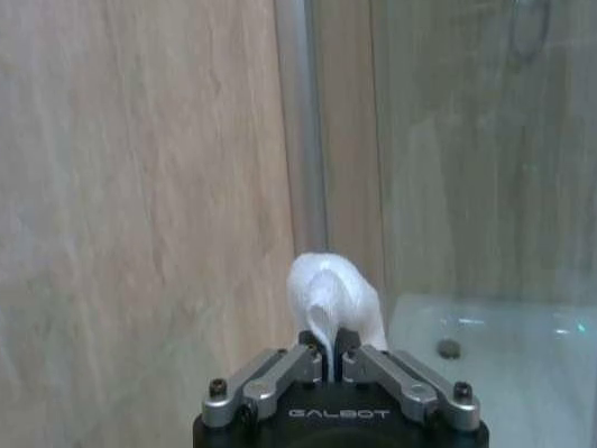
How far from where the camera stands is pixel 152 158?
0.887ft

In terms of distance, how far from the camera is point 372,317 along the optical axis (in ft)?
0.726

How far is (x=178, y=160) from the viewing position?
0.293 meters

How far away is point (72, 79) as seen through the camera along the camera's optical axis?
218 millimetres

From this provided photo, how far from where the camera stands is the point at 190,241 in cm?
30.6

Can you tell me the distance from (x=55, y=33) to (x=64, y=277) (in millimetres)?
105

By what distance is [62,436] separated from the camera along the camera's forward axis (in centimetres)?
21.9

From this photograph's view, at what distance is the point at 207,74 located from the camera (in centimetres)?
32.3

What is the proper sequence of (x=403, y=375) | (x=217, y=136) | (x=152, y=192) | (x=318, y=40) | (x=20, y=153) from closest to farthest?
(x=403, y=375)
(x=20, y=153)
(x=152, y=192)
(x=217, y=136)
(x=318, y=40)

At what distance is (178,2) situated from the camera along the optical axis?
29.3 centimetres

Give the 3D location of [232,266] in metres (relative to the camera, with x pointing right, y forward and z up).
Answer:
(-0.064, 0.358, -0.031)

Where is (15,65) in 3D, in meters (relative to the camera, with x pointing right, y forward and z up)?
(-0.148, 0.194, 0.062)

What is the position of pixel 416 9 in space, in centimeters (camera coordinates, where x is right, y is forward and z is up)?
(18.6, 57.2, 25.3)

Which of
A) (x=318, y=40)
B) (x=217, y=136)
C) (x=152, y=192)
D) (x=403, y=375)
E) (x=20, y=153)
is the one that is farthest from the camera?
(x=318, y=40)

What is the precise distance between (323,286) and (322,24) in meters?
0.357

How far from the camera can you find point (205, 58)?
32.2 centimetres

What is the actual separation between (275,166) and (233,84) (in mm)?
98

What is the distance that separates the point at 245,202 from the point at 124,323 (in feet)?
0.506

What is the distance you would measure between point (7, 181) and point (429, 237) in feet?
1.963

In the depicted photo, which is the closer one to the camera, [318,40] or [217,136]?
[217,136]

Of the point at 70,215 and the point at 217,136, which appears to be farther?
the point at 217,136

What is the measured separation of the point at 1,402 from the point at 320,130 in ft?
1.305

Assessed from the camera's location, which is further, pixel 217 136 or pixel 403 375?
pixel 217 136
